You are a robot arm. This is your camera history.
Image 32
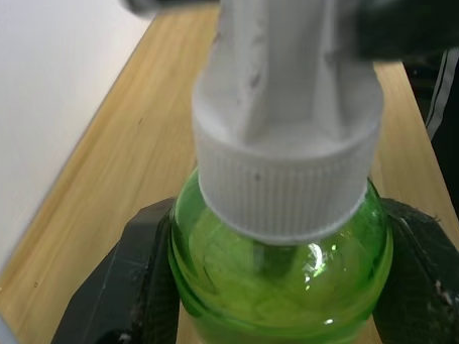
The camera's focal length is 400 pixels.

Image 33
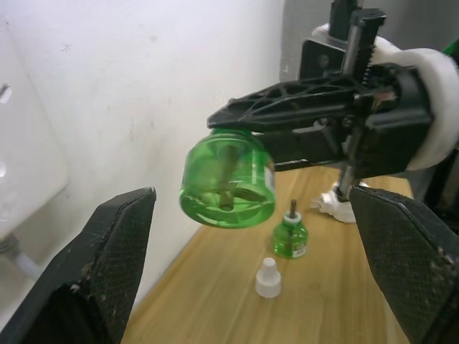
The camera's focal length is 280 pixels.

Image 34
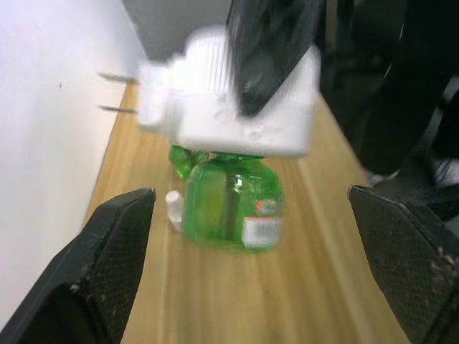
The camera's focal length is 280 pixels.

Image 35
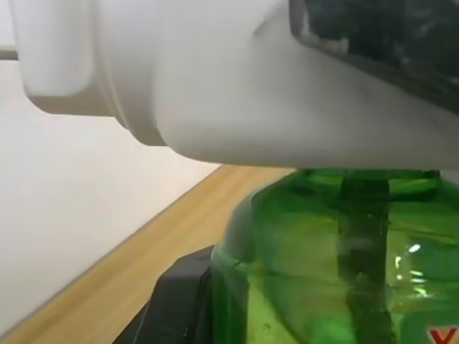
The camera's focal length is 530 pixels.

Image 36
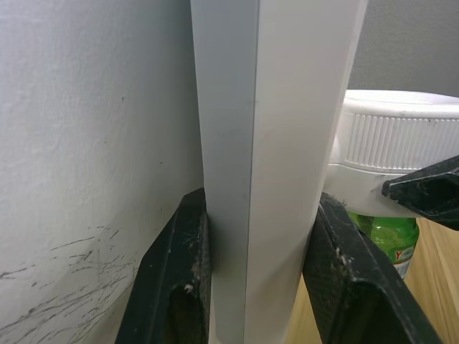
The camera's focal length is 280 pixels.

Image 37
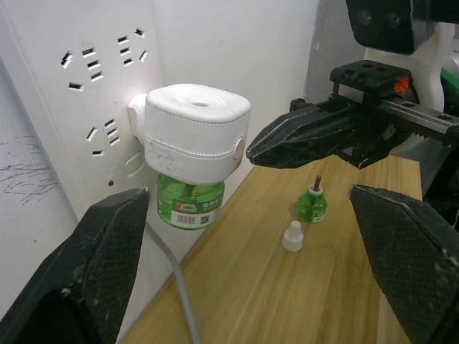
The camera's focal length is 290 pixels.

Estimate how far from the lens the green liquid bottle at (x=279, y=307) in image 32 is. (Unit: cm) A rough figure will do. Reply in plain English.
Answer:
6 centimetres from the camera.
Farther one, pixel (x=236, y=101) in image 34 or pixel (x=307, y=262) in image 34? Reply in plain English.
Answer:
That's pixel (x=307, y=262) in image 34.
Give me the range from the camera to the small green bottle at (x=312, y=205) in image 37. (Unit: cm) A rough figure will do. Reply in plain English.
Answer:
It's 41 centimetres away.
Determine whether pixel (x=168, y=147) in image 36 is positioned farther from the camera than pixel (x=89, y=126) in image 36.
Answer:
yes
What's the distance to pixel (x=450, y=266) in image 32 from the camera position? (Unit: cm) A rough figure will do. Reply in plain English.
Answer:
Close to 6 centimetres.
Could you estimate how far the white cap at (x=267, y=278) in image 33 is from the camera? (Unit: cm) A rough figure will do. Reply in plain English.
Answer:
Approximately 28 centimetres.
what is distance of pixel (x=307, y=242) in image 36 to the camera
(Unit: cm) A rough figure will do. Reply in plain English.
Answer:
Depth: 7 centimetres.
